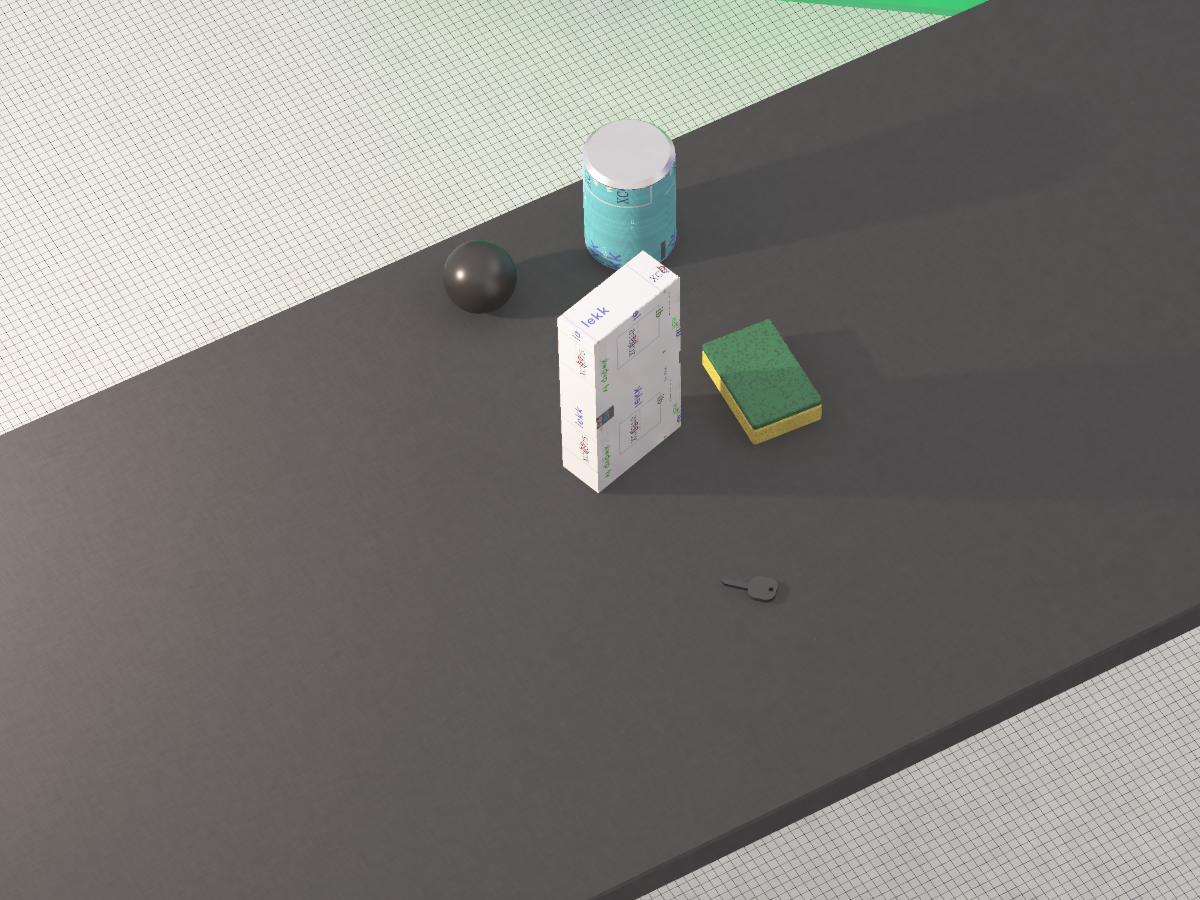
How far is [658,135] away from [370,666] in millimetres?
504

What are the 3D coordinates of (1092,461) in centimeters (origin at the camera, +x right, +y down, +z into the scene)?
(38.6, 0.9, 435.9)

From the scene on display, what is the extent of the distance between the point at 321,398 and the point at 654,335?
304 millimetres

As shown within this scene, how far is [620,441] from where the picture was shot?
432.5cm

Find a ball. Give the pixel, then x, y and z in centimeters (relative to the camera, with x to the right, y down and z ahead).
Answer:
[479,276], at (-9.6, -13.8, 441.7)

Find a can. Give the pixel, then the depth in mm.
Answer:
(629, 192), 4403 mm

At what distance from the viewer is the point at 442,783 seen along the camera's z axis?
13.721ft

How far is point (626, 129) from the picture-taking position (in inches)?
174.55

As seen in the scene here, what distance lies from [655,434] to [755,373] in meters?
0.096

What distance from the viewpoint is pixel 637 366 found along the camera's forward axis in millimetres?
4275

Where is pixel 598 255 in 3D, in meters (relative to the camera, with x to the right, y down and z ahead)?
(-0.001, -0.157, 4.480)

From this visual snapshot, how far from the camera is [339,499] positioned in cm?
434.9

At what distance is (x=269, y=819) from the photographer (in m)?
4.165

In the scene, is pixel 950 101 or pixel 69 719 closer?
pixel 69 719

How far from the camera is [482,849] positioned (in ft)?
13.599

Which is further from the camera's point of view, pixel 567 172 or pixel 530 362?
pixel 567 172

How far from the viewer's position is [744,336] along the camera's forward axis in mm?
4410

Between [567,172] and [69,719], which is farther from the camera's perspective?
[567,172]

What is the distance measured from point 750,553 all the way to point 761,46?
1.393 meters
